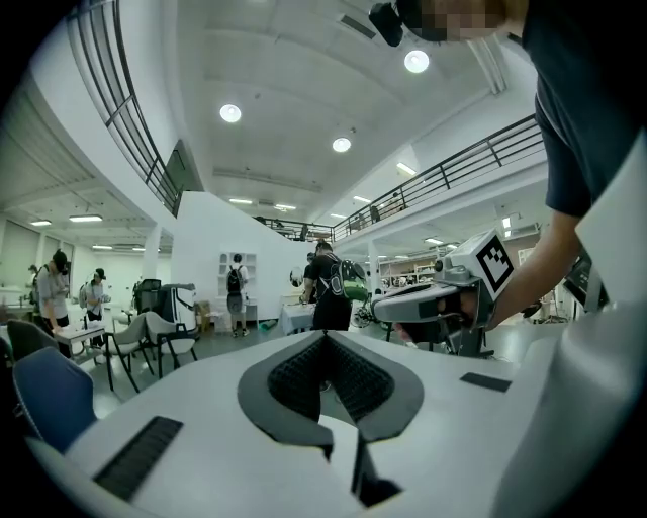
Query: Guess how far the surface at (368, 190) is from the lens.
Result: 8.434 meters.
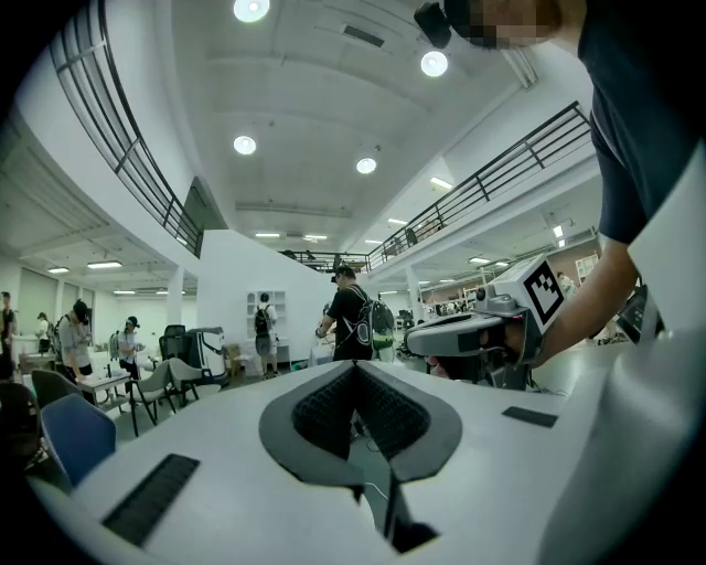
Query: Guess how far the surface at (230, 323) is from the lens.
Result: 3.719 meters.
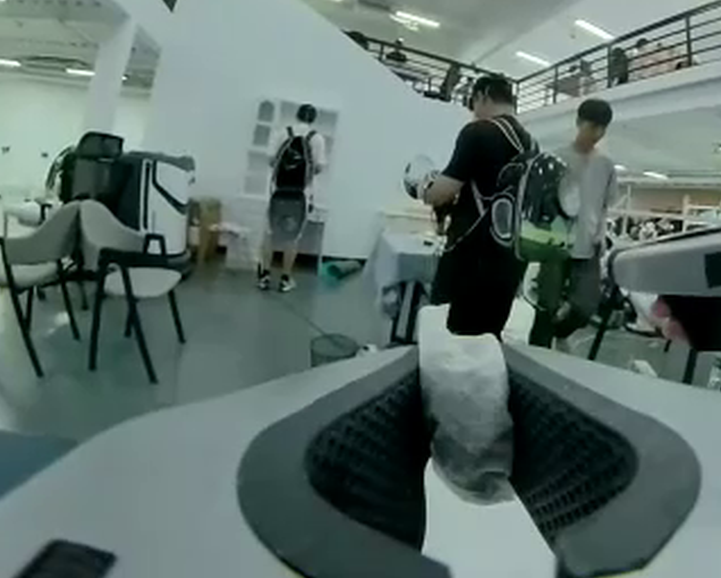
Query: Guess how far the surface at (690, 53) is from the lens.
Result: 2.315 meters.
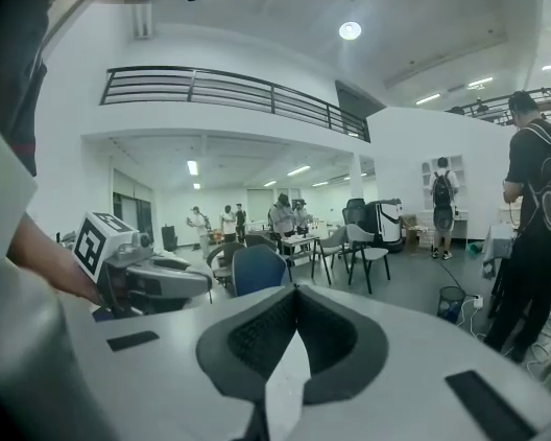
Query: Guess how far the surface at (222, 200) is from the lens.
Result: 6.626 meters.
